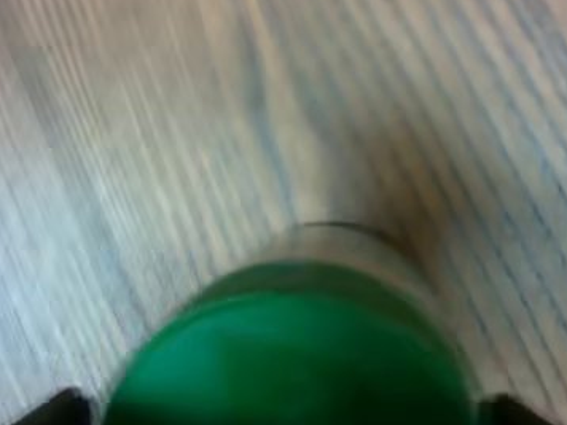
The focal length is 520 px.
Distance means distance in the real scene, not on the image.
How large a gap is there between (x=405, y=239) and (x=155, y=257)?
0.08 m

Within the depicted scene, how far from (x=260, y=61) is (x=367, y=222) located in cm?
5.8

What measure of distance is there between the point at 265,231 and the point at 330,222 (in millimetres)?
21

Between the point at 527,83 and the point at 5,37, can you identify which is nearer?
the point at 527,83

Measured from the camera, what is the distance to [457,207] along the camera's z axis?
0.15 metres

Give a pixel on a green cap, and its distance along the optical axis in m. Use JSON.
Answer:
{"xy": [292, 398], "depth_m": 0.072}

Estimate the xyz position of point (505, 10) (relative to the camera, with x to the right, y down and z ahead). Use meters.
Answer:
(0.063, -0.057, 0.145)

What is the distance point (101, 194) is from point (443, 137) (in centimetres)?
10.9

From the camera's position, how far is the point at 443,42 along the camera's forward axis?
14.8 cm

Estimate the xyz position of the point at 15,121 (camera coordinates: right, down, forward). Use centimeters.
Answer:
(-8.8, -3.0, 17.2)

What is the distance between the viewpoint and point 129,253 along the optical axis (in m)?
0.17

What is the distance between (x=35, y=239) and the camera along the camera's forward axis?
0.573ft

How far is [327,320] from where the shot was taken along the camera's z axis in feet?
0.24

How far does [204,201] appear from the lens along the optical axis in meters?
0.16

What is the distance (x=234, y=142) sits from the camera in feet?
0.53

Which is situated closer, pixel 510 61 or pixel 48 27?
pixel 510 61

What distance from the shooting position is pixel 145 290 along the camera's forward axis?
170mm
